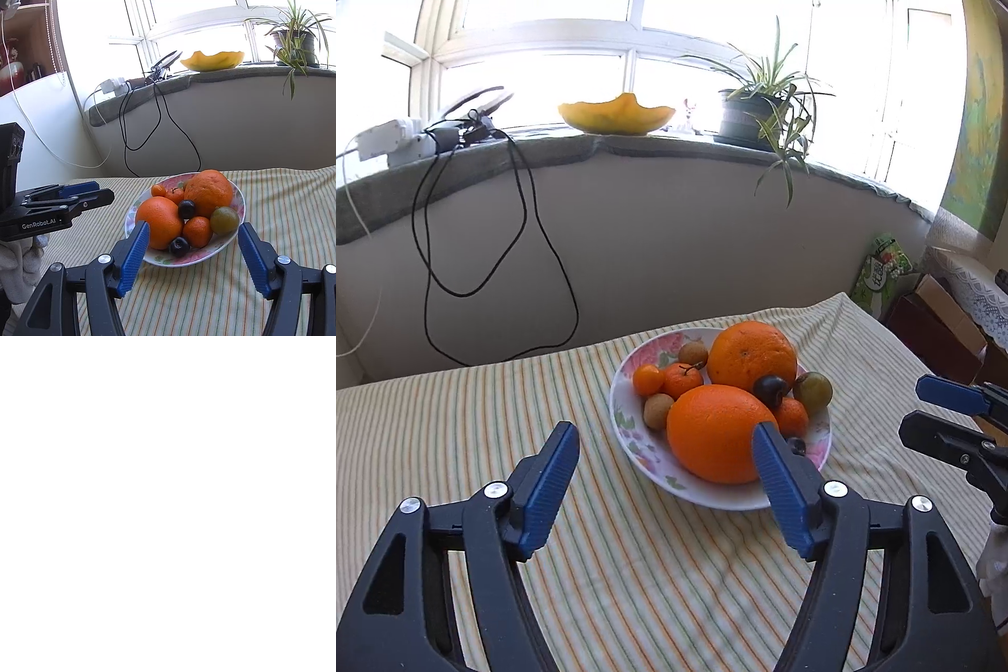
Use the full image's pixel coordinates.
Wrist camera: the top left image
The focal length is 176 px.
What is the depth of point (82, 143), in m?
0.587
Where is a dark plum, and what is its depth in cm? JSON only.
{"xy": [179, 246], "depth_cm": 18.4}
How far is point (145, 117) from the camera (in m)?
0.509
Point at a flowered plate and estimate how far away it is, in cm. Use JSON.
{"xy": [237, 196], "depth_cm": 24.6}
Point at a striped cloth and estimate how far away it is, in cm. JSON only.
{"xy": [305, 228], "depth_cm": 19.9}
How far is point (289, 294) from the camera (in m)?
0.049
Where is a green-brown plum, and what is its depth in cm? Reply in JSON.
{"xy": [224, 220], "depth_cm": 18.7}
